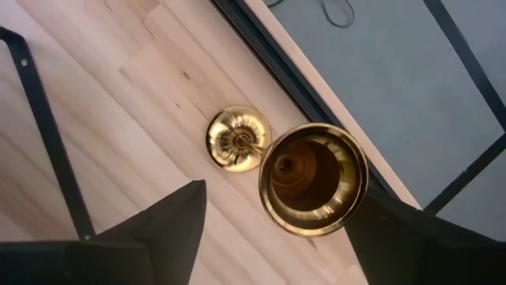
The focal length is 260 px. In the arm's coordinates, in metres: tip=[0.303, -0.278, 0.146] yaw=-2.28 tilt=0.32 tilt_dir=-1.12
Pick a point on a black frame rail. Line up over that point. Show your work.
Black frame rail: at (294, 82)
Spot straight below the gripper: (275, 187)
Gap right in the image: about 0.050 m
Gap up in the image: about 0.069 m
Image right, in the arm's axes = (cos(yaw), sin(yaw)) = (cos(-2.28), sin(-2.28)) = (-0.651, -0.759)
Image up, in the arm's axes = (-sin(yaw), cos(yaw)) = (0.759, -0.651)
Move = gap right * image right + gap up * image up = 0.050 * (-0.651, -0.759) + 0.069 * (0.759, -0.651) = (0.020, -0.083) m
Target = tip + move = (0.303, -0.278) + (0.020, -0.083) = (0.323, -0.361) m
Length of the move = sqrt(0.020^2 + (-0.083)^2) = 0.085 m
Lined up before the move (within 0.02 m)? 0.085 >= 0.02, so no
